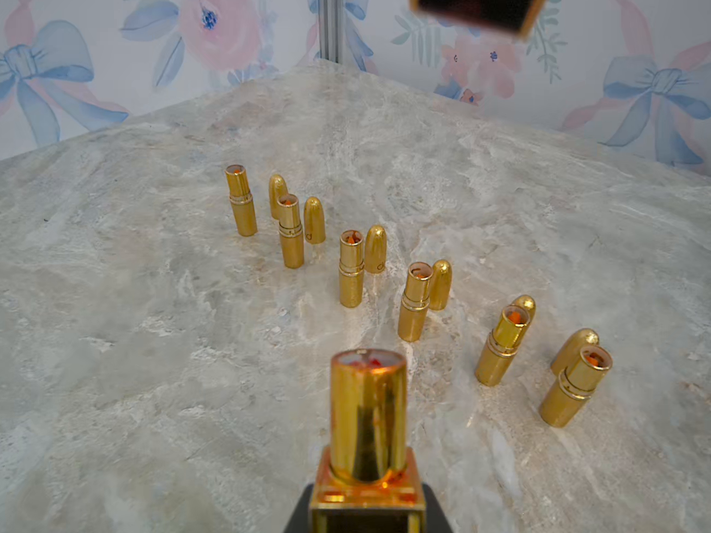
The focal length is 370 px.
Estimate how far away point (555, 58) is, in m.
0.536
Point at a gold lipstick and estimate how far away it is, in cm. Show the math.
Pixel: (242, 206)
Edges: (233, 164), (249, 235)
Size in the image = √((249 − 233)² + (235 − 164)²) = 73 px
Actual size ≈ 6.2 cm
Depth = focal length × actual size / size in the image = 370 × 6.2 / 73 = 31.4 cm
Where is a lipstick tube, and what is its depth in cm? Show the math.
Pixel: (290, 226)
Edges: (287, 194), (293, 268)
Size in the image = √((293 − 287)² + (268 − 194)²) = 74 px
Actual size ≈ 6.1 cm
Depth = focal length × actual size / size in the image = 370 × 6.1 / 74 = 30.5 cm
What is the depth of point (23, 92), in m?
0.428
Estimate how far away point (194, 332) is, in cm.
27.1
